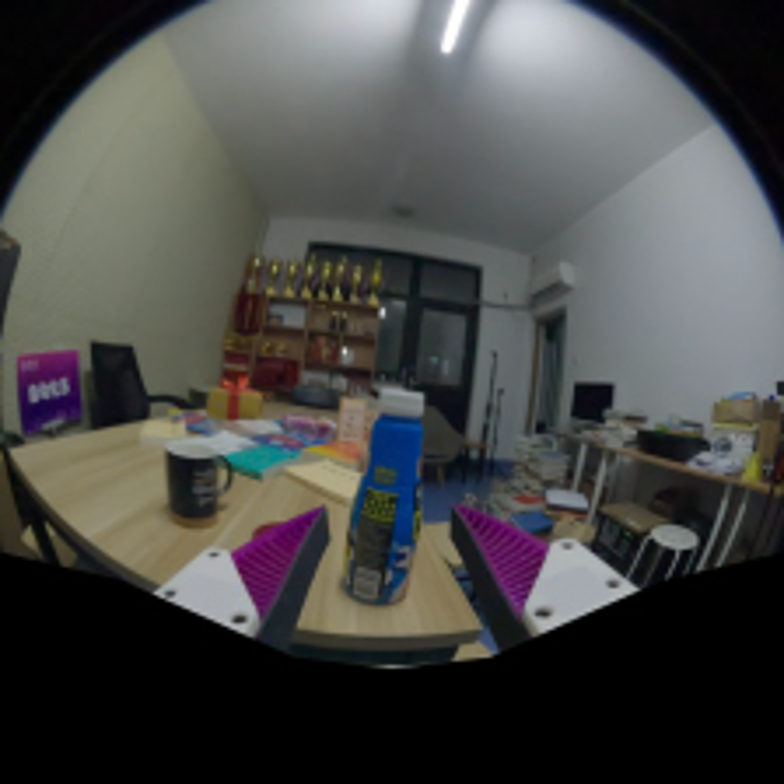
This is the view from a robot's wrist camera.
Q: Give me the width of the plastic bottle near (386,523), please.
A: around 43 mm
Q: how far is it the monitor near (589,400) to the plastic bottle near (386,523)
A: around 2870 mm
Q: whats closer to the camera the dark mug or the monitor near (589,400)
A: the dark mug
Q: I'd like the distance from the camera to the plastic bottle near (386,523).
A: around 210 mm
